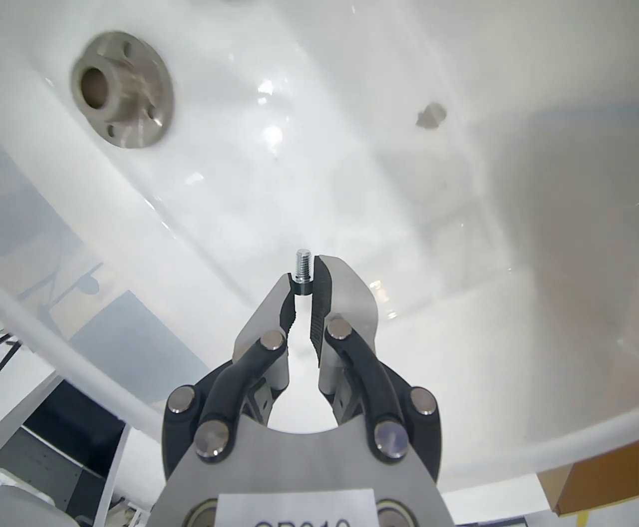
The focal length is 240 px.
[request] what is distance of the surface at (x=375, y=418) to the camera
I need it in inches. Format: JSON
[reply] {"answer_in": 2.4}
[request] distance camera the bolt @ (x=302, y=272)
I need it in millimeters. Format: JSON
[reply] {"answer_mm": 115}
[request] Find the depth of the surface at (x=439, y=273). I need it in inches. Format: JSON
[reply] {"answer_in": 6.2}
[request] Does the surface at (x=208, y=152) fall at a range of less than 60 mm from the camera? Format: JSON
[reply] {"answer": false}
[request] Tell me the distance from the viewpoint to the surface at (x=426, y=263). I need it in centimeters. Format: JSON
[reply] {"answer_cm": 15.6}
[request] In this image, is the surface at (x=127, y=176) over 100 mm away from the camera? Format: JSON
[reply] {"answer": true}
